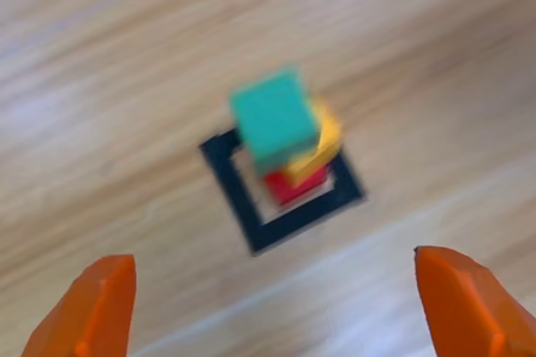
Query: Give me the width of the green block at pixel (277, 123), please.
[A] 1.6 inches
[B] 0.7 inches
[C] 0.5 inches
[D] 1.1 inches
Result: [A] 1.6 inches
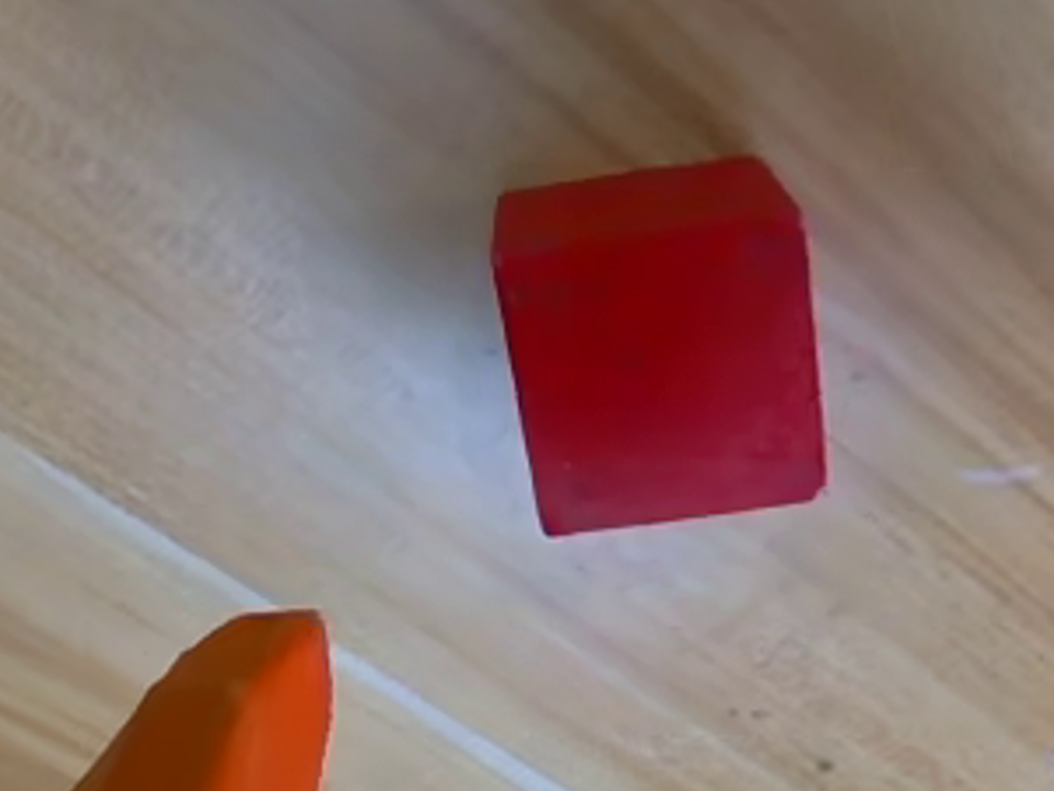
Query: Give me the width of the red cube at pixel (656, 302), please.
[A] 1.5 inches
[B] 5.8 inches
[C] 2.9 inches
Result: [A] 1.5 inches
